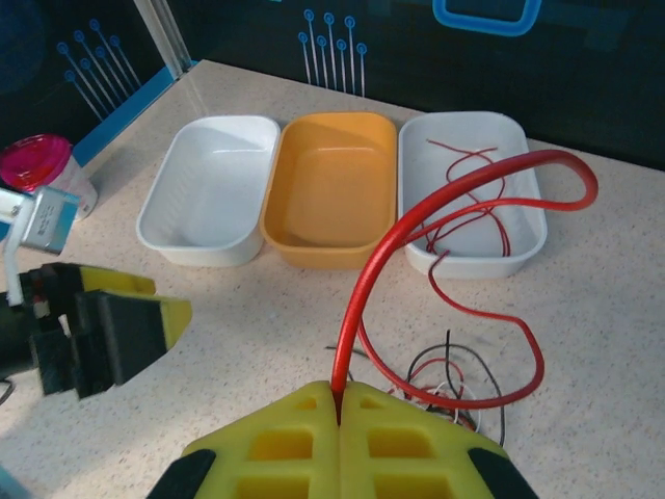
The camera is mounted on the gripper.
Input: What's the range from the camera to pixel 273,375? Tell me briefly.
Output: 45.9 cm or so.
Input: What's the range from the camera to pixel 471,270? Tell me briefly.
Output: 46.2 cm or so.
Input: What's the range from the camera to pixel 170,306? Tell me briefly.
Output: 27.5 cm or so.
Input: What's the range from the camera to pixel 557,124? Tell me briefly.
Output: 58.2 cm or so.
